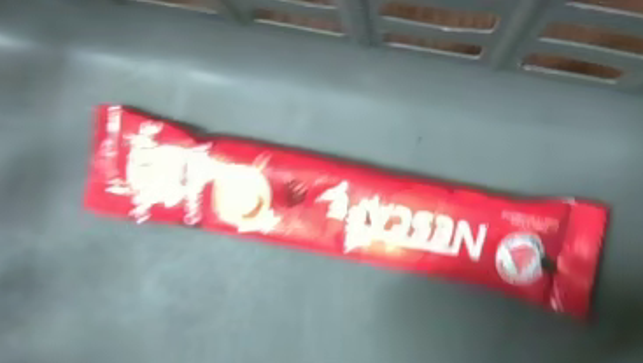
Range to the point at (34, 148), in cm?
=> 20 cm
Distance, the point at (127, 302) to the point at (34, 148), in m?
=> 0.06 m
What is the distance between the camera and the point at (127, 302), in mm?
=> 194 mm
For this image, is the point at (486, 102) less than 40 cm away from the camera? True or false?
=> True
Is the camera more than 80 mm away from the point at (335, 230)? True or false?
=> True
